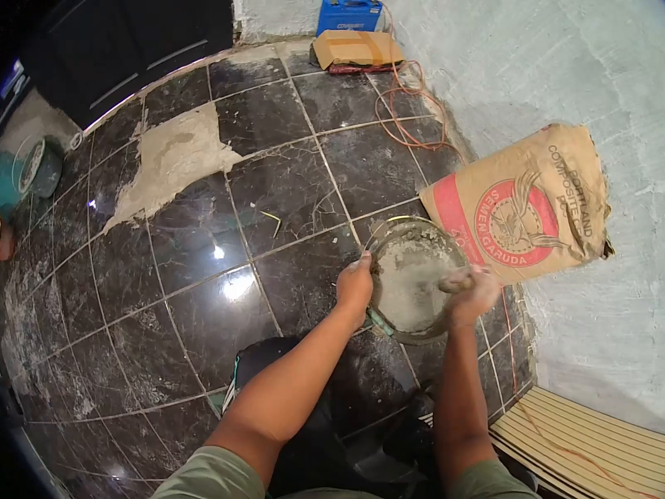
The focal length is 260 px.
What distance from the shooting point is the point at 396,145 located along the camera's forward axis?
81.9 cm

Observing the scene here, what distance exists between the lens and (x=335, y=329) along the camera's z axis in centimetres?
38.1

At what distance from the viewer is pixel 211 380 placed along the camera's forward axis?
625 mm

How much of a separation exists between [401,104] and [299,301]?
2.646ft

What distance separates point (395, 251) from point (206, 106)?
83.6 cm

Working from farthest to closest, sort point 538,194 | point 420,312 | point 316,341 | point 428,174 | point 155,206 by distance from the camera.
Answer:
point 428,174 > point 155,206 > point 420,312 > point 538,194 > point 316,341

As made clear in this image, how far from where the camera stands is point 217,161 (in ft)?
2.375

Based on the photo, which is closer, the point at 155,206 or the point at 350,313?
the point at 350,313

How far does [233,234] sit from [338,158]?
0.395 meters

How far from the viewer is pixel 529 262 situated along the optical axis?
506 mm

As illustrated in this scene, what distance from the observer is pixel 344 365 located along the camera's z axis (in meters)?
0.696

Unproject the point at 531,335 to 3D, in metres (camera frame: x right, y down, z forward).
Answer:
(0.826, 0.366, 0.795)

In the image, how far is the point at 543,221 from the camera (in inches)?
16.91

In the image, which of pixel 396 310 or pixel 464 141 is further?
pixel 464 141

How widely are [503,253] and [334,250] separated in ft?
1.534

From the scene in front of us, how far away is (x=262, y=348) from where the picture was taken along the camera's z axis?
1.382 feet

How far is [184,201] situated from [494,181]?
0.879 m

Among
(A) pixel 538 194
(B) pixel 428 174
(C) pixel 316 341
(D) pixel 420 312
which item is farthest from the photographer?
(B) pixel 428 174

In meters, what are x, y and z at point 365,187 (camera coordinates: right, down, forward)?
(0.099, -0.191, 0.776)

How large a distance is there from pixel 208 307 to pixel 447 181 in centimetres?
77.8

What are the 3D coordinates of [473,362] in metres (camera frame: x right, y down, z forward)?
(0.239, 0.196, 0.361)

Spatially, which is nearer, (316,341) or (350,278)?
(316,341)

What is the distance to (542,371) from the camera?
0.753 metres
